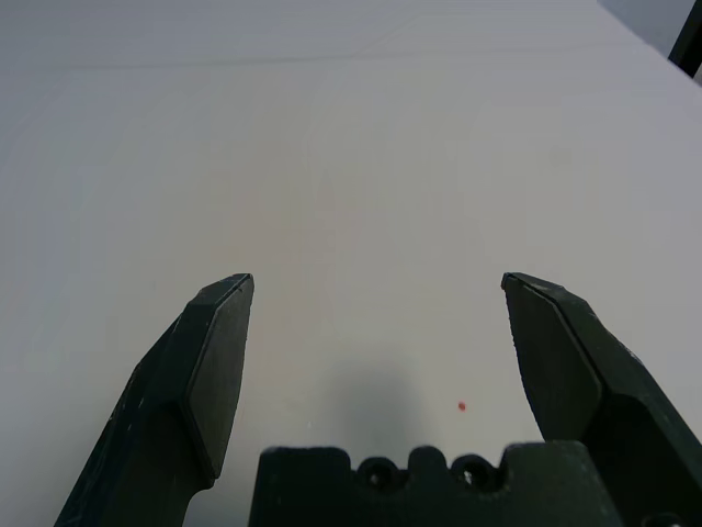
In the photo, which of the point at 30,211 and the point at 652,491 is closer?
the point at 652,491

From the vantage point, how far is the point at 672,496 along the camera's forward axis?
6.7 cm

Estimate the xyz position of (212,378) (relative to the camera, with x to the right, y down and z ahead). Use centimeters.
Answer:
(-2.7, 2.4, 8.9)

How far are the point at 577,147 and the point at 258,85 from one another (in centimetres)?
30.7

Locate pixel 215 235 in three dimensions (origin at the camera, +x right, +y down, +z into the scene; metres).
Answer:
(-0.084, -0.018, 0.283)

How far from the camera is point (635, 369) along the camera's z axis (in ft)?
0.261

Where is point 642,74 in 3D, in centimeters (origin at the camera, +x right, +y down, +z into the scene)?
(28.4, -18.0, 40.8)

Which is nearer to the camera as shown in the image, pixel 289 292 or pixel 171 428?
pixel 171 428

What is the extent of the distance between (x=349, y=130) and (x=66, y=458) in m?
0.295

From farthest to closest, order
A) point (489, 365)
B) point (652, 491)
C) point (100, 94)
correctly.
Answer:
point (100, 94), point (489, 365), point (652, 491)

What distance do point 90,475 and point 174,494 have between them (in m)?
0.019

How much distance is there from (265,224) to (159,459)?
222 millimetres

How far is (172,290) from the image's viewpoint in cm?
25.0

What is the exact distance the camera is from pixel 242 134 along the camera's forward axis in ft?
1.230

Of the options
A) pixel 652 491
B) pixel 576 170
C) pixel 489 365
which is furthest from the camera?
pixel 576 170

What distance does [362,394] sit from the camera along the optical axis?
19.9 centimetres

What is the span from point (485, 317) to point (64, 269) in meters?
0.253

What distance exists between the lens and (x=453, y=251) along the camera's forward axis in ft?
0.858

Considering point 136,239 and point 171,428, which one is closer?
point 171,428

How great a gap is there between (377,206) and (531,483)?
0.806 feet

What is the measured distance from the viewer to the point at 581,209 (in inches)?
11.04

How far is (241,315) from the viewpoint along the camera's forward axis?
0.377ft

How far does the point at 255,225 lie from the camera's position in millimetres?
286
